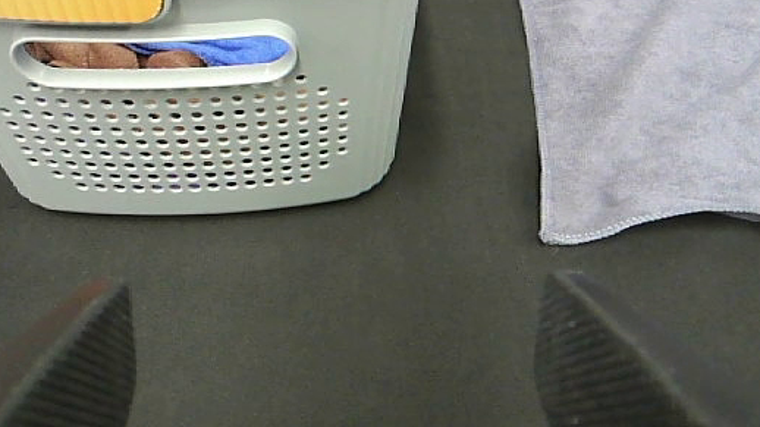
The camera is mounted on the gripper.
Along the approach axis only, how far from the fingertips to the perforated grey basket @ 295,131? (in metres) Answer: 0.241 m.
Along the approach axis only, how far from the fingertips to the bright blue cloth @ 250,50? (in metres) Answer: 0.317 m.
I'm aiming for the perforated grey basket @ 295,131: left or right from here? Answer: Left.
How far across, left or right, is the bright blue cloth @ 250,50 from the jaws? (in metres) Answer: 0.045 m left.
